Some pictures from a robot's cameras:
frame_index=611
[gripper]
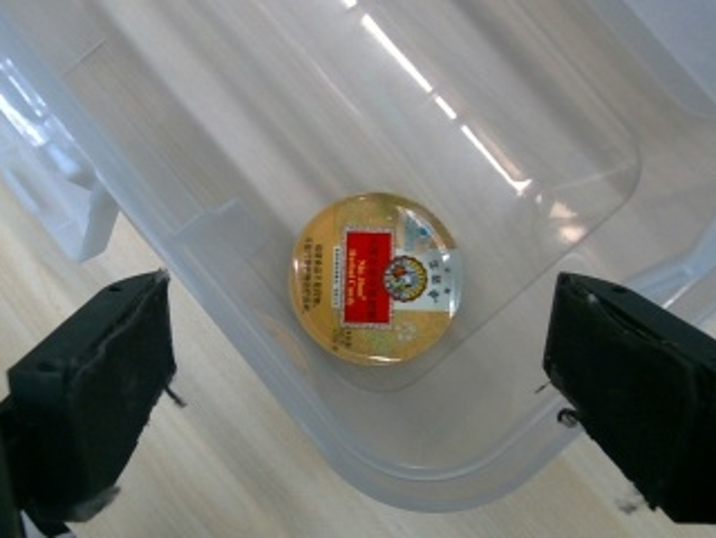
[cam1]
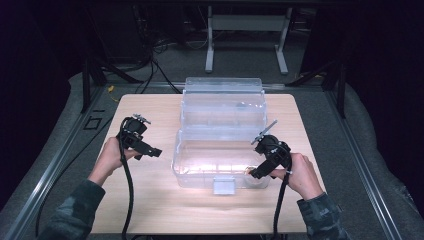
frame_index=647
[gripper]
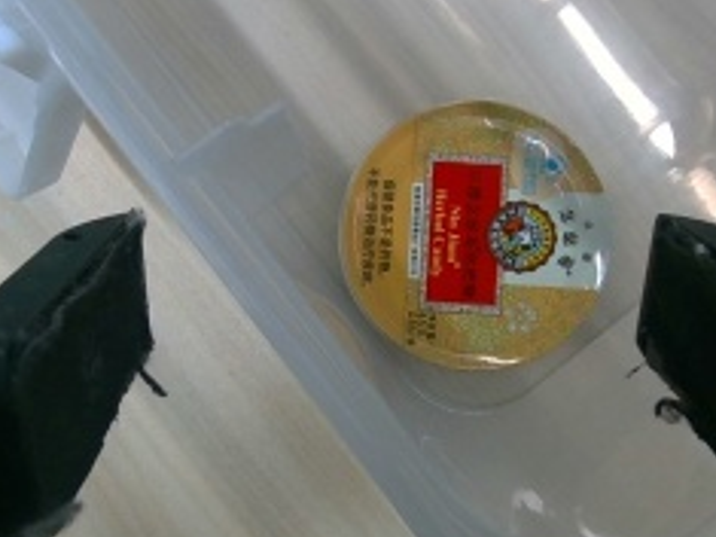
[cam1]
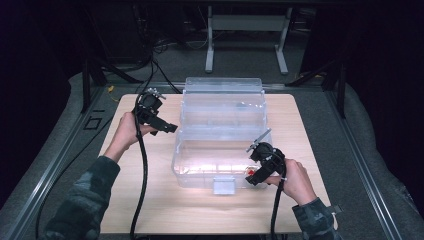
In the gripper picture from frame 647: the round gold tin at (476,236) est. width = 7 cm
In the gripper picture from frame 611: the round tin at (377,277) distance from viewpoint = 20 cm
